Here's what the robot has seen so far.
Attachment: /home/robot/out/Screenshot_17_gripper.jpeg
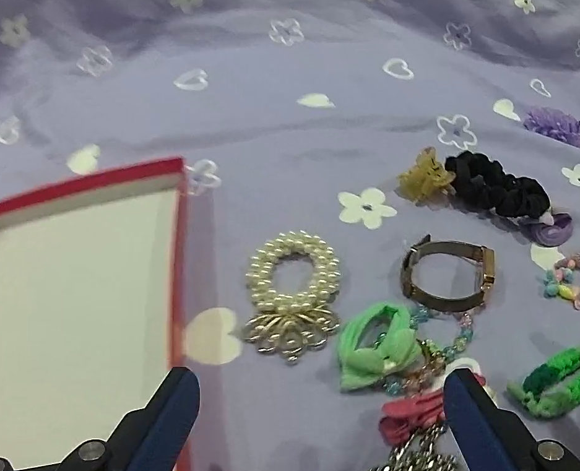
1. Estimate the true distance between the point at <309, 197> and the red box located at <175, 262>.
Somewhere around 116 mm.
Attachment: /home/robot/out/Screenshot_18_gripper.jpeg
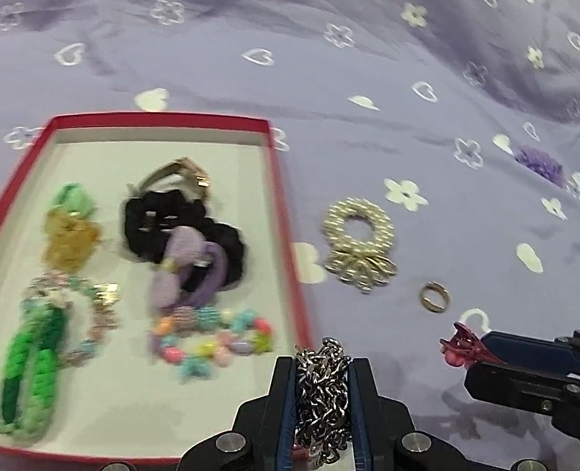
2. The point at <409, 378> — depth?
The camera is 212 mm from the point at <409, 378>.
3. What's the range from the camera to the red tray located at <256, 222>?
Roughly 285 mm.
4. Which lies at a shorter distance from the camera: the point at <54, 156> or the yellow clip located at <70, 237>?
The closer one is the yellow clip located at <70, 237>.
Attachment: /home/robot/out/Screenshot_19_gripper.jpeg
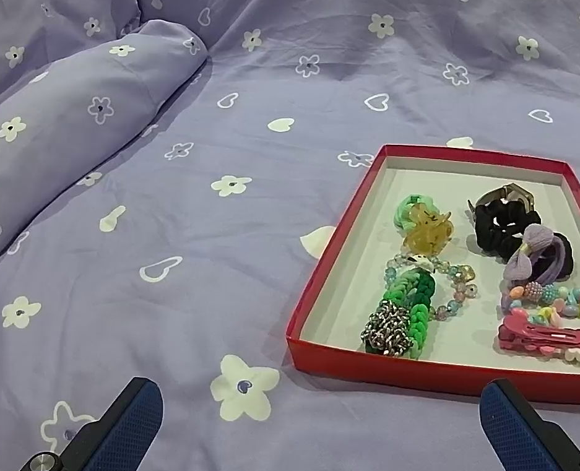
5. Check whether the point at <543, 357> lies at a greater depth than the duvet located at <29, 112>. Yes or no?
no
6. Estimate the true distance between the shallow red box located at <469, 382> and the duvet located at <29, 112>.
The distance is about 584 mm.
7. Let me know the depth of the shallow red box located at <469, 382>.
165 mm or so.
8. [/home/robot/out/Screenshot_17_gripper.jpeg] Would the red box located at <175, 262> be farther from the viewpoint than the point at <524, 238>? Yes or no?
no
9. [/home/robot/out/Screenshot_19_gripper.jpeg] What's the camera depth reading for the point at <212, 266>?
The camera is 297 mm from the point at <212, 266>.
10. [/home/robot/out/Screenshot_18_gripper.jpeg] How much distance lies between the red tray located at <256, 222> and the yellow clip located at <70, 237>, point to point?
Estimated: 135 mm.
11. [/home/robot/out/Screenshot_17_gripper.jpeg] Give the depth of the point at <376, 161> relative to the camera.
Roughly 311 mm from the viewpoint.
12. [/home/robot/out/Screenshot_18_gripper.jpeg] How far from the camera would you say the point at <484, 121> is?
I'd estimate 521 mm.
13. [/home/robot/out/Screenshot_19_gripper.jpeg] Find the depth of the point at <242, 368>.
About 216 mm.
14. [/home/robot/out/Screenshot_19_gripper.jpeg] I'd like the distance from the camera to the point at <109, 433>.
Roughly 75 mm from the viewpoint.
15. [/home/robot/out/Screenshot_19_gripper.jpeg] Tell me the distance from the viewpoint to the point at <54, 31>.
Estimated at 564 mm.
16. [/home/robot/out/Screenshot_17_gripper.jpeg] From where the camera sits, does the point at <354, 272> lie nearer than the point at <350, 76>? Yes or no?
yes
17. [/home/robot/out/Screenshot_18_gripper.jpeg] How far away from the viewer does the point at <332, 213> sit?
Maybe 297 mm.
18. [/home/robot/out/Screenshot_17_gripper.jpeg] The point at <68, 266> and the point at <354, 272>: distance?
~205 mm
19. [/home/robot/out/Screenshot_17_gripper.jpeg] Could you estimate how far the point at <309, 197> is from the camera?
I'd estimate 284 mm.
